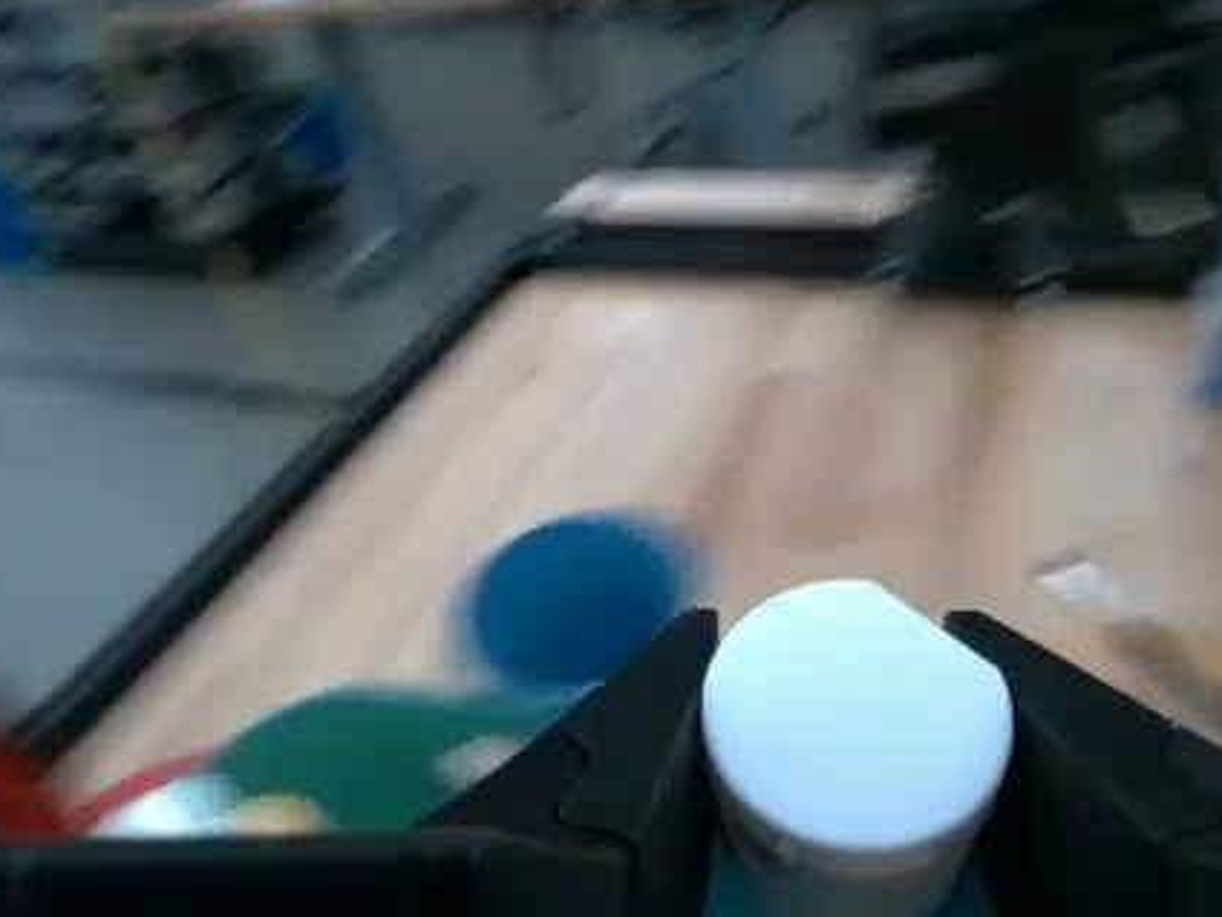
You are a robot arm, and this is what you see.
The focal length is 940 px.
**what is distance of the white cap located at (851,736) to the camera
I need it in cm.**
7.9 cm from the camera.

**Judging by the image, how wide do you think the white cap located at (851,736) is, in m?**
Approximately 0.025 m.

